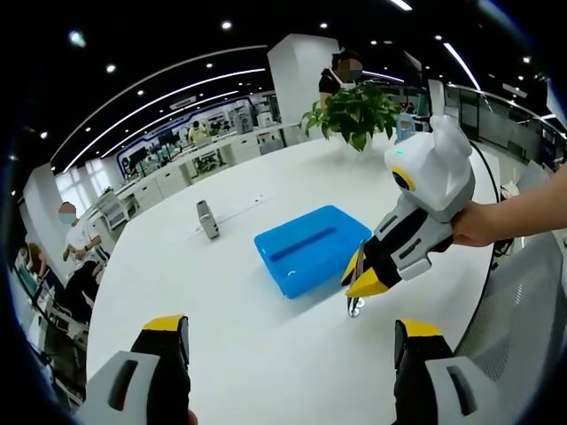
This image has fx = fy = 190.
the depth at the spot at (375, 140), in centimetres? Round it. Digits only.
96
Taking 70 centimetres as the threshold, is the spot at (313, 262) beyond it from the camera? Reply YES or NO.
NO
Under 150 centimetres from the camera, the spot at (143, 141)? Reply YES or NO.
NO
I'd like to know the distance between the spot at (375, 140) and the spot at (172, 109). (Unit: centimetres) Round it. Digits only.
516
